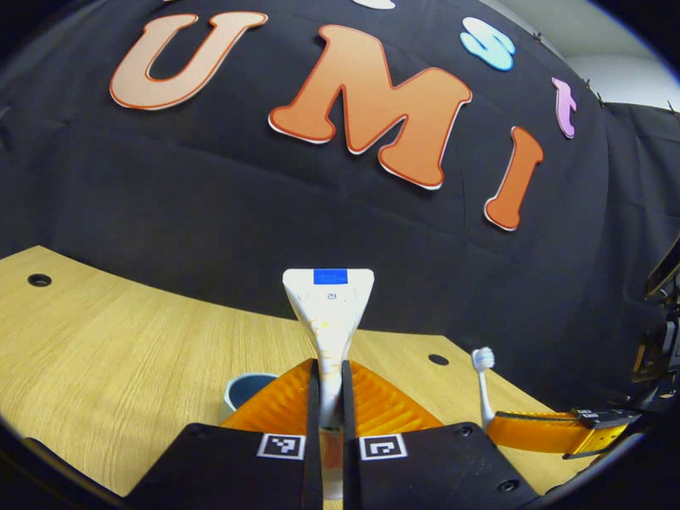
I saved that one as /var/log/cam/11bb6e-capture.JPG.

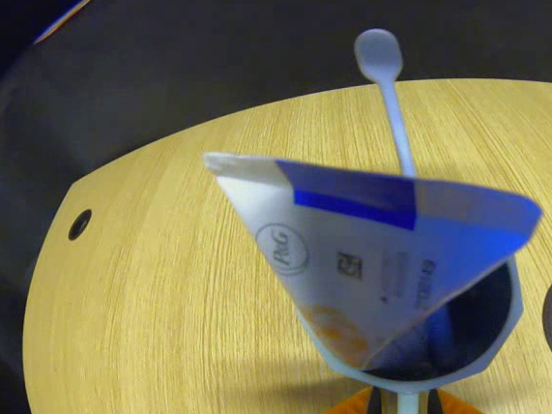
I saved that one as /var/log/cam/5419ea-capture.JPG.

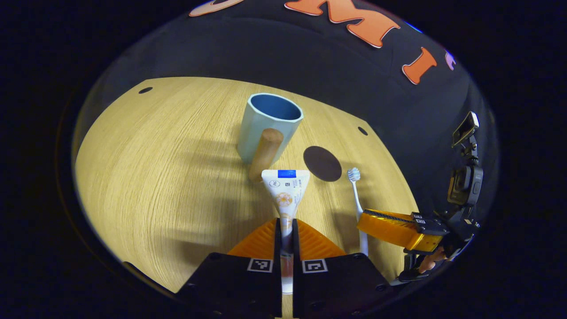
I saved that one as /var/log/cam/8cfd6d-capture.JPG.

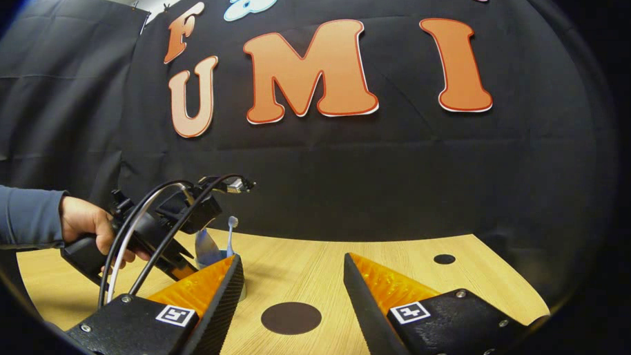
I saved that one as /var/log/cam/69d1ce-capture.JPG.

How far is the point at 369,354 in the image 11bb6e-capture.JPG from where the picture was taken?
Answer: 0.580 m
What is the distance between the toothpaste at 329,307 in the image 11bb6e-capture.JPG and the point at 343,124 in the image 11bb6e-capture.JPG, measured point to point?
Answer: 0.464 m
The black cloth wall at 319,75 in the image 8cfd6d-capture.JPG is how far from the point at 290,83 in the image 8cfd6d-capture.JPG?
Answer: 0.115 m
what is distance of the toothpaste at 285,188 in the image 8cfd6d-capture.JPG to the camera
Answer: 0.136 m
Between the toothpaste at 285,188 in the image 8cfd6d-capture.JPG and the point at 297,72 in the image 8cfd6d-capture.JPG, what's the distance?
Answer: 0.486 m
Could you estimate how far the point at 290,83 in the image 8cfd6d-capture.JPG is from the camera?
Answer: 0.457 m
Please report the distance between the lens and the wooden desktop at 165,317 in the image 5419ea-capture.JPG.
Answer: 0.266 m
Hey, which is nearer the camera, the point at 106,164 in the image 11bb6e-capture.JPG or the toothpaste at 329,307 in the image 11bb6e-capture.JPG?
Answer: the toothpaste at 329,307 in the image 11bb6e-capture.JPG
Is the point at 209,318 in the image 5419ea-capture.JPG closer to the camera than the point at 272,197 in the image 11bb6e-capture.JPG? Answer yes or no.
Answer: yes
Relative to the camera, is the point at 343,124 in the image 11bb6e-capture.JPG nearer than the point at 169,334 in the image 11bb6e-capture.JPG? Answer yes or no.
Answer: no
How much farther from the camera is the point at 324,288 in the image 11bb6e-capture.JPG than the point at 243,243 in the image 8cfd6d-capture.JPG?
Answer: 0.055 m
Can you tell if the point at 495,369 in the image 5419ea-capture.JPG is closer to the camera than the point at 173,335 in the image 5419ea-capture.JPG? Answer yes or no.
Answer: yes
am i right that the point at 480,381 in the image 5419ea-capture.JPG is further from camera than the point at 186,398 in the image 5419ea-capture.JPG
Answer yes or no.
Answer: no
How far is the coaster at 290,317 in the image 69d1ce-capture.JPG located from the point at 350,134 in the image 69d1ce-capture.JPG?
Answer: 0.461 m
